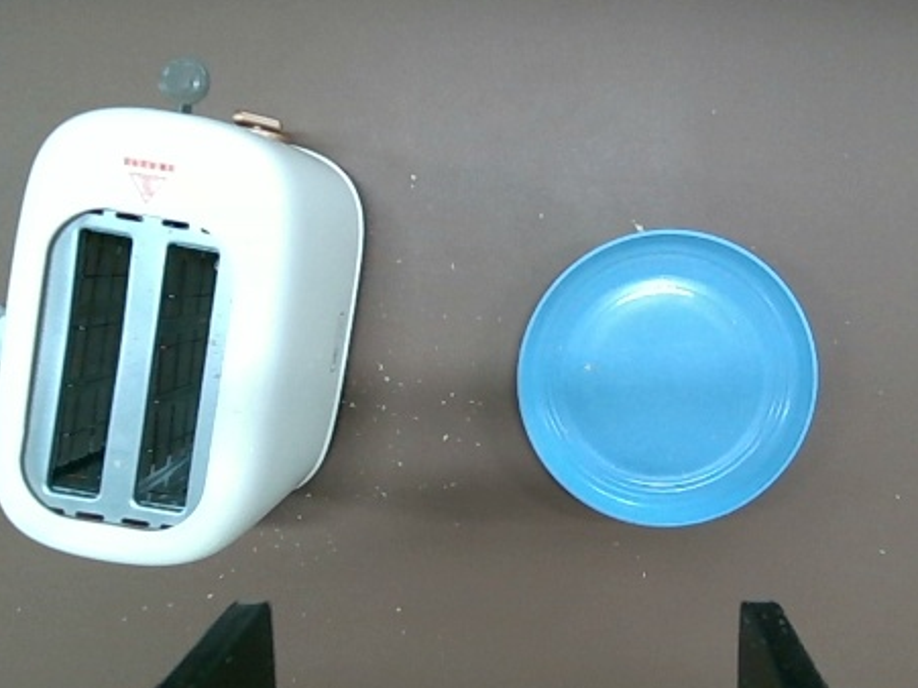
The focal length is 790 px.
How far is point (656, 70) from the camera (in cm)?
52.8
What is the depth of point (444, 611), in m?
0.552
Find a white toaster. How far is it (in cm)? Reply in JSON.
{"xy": [169, 340], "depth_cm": 38.5}
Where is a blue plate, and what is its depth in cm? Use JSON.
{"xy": [666, 383], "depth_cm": 53.6}
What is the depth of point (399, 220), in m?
0.528
